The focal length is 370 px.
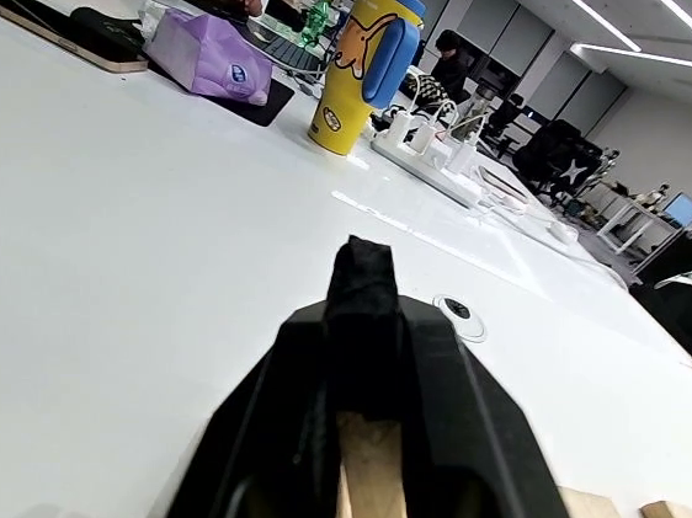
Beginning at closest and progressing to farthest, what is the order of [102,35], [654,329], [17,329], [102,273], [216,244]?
[17,329]
[102,273]
[216,244]
[102,35]
[654,329]

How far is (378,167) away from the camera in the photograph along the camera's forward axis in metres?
0.60

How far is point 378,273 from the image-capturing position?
0.08 metres

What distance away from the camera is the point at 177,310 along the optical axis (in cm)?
20.5

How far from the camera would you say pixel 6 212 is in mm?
207

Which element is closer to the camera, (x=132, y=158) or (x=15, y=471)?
(x=15, y=471)

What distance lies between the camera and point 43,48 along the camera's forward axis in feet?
1.25

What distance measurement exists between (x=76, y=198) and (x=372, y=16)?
392 mm

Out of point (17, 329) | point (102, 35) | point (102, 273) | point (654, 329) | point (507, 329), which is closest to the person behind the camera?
point (17, 329)

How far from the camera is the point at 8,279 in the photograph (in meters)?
0.18

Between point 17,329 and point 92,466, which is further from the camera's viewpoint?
point 17,329

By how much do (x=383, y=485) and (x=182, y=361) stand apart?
0.14m

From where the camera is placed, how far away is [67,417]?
0.466 ft

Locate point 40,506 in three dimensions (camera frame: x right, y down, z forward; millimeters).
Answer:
(-98, 79, 118)

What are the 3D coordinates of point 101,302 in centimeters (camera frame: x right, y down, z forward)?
(-12.0, 2.2, 18.9)

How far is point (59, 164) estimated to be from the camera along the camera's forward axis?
258mm

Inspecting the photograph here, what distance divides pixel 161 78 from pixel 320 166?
0.20 metres

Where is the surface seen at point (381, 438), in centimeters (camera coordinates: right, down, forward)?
(0.7, 3.5, 7.1)

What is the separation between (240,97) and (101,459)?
468mm

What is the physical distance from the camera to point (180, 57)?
0.45 m

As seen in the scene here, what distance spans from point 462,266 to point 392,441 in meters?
0.39

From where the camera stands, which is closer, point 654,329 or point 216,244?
point 216,244

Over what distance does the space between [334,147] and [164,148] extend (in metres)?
0.26
